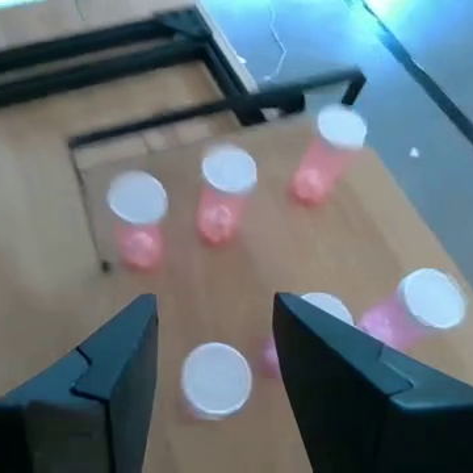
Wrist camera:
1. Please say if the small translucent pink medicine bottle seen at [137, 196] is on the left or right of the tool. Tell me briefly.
Hmm, left.
